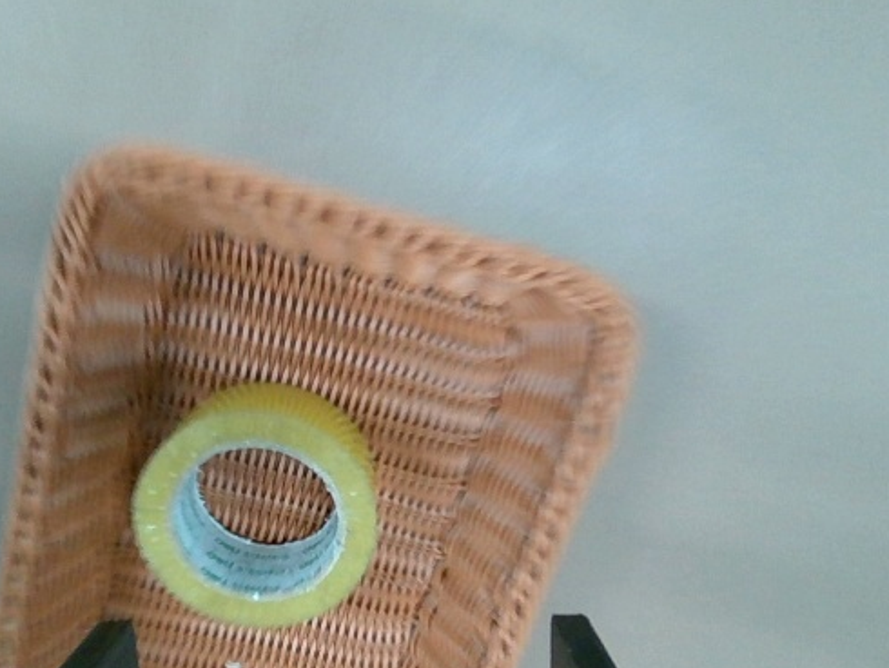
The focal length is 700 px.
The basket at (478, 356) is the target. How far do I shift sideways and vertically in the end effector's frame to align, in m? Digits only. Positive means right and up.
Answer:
(+0.054, +0.047)
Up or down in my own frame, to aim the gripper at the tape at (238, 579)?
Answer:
down
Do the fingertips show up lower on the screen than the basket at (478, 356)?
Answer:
yes
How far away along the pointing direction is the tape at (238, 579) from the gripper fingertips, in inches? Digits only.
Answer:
6.6
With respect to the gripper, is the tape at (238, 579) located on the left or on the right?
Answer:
left
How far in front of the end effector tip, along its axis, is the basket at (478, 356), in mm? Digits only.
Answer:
179
